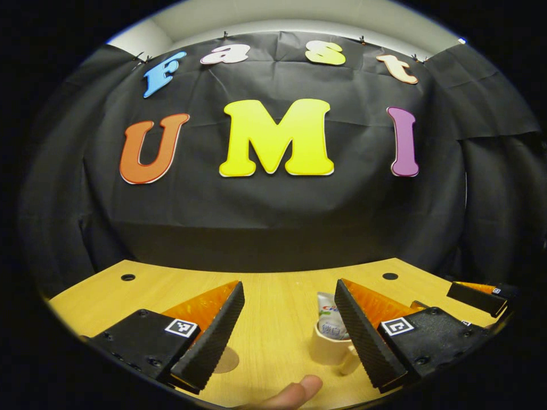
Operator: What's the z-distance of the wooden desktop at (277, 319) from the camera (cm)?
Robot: 32.1 cm.
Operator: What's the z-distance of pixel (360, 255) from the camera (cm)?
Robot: 56.0 cm.
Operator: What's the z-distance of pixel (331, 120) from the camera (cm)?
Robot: 53.0 cm.
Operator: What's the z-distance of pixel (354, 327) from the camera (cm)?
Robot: 7.9 cm.
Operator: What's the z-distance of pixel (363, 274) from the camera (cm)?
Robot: 50.2 cm.
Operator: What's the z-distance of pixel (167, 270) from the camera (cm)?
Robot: 52.1 cm.
